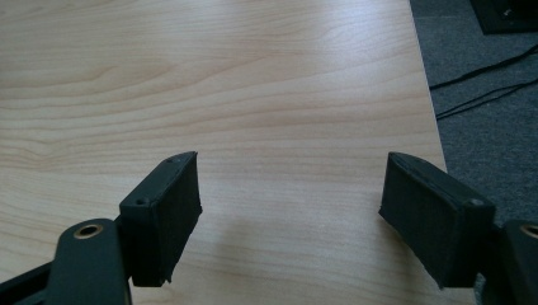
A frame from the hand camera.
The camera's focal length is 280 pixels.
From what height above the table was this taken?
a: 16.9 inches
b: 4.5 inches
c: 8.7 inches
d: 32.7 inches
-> b
